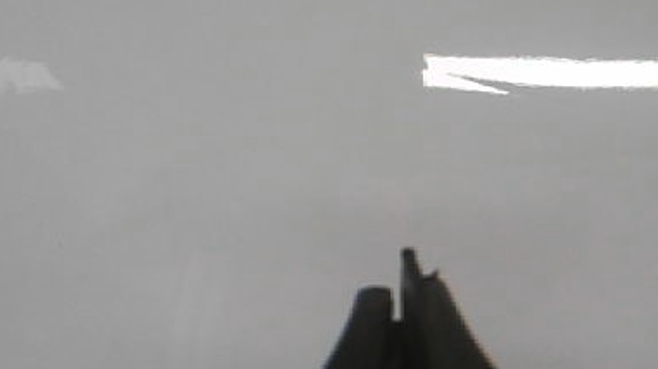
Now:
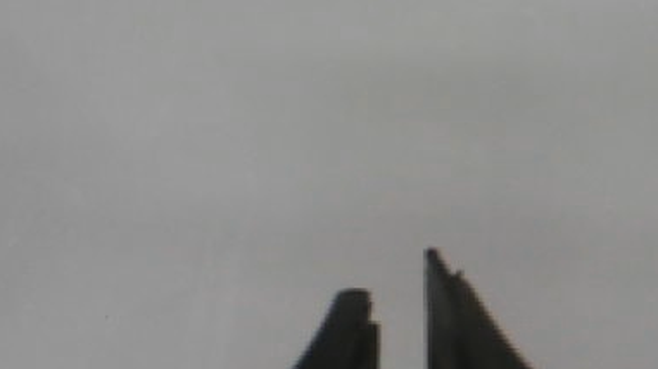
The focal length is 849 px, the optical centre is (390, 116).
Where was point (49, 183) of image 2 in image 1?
[5, 102]
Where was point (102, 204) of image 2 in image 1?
[61, 123]
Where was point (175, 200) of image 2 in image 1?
[139, 116]
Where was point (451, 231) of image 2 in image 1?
[434, 138]
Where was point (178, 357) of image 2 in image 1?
[137, 292]
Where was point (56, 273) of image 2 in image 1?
[7, 201]
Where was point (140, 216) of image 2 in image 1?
[101, 134]
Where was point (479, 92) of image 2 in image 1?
out of view
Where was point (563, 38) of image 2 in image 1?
out of view
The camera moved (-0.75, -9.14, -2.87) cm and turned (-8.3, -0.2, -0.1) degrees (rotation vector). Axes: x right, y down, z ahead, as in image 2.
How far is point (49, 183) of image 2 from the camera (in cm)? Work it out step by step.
Same point in image 1: (5, 102)
Lens distortion: small
Without the rotation = (5, 102) rotated by (8.3, 0.2, 0.1) degrees = (4, -23)
Disparity in y = -23 - 183 = -206 px
Pixels from centre = -23 - 116 = -139 px
Depth = (focal length · move down - pixels from centre · move ahead) / disparity = (849 · (-9.14) - (-139) · (-2.87)) / (-206) = (-7759.86 - 398.93) / (-206) = -8158.79 / (-206) = 39.6 cm
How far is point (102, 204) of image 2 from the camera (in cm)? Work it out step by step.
Same point in image 1: (61, 123)
Lens distortion: small
Without the rotation = (61, 123) rotated by (8.3, 0.2, 0.1) degrees = (61, -1)
Disparity in y = -1 - 204 = -205 px
Pixels from centre = -1 - 116 = -117 px
Depth = (focal length · move down - pixels from centre · move ahead) / disparity = (849 · (-9.14) - (-117) · (-2.87)) / (-205) = (-7759.86 - 335.79) / (-205) = -8095.65 / (-205) = 39.5 cm
